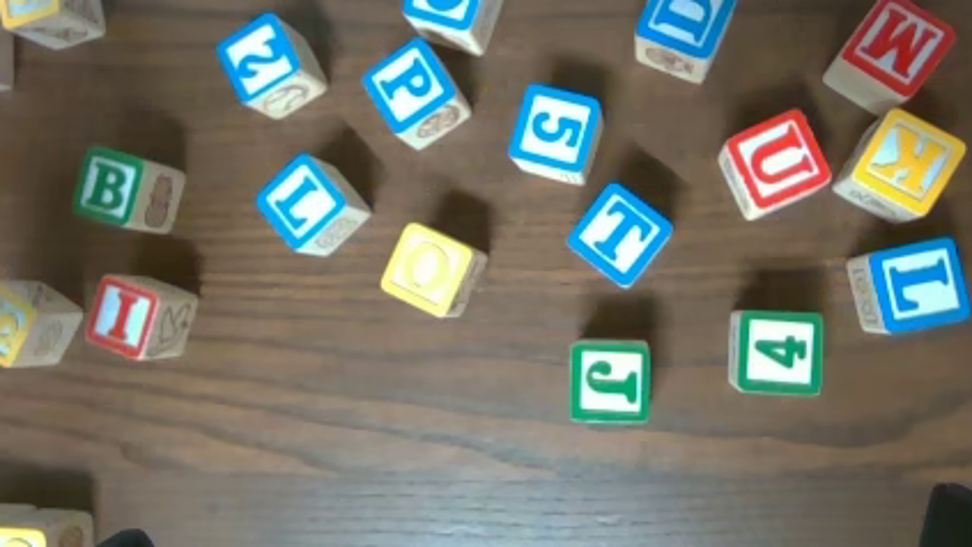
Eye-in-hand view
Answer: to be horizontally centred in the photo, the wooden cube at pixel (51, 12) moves right.
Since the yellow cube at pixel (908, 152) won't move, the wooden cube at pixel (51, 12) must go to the right in the image to meet it.
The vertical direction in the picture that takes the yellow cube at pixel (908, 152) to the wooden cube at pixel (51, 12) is up.
